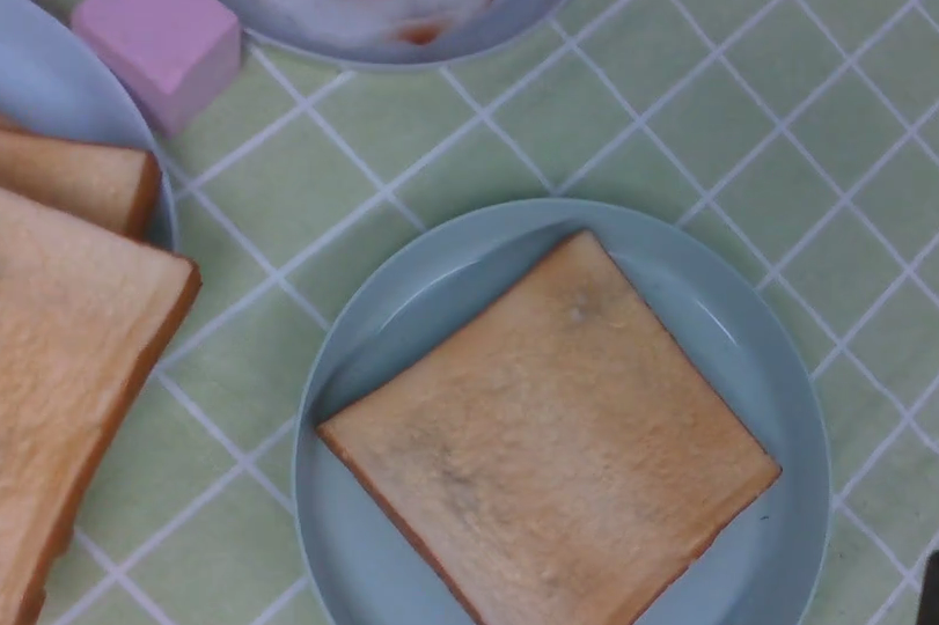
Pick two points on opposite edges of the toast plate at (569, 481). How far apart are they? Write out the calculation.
Physical size: about 18.4 cm
Opposite edges: (293, 481), (828, 481)
Size in pixels = 828 - 293 = 535 px
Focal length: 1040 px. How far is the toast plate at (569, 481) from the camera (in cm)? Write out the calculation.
Depth = focal length * physical size / size in pixels = 1040 * 18.4 / 535 = 35.8 cm
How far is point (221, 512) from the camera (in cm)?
32.3
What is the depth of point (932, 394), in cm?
41.8
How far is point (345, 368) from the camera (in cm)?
33.8
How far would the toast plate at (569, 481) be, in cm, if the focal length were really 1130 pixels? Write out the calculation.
Depth = focal length * physical size / size in pixels = 1130 * 18.4 / 535 = 38.9 cm
